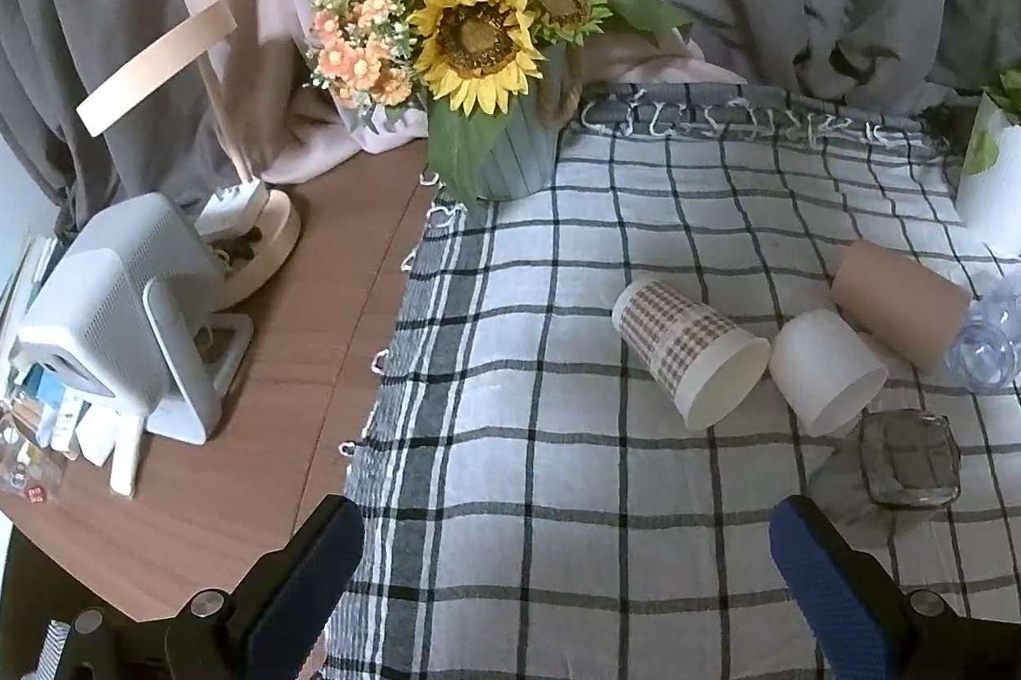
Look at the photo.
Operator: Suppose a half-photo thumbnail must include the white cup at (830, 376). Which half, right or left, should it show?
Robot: Right.
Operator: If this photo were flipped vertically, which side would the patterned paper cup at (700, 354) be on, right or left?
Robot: Right.
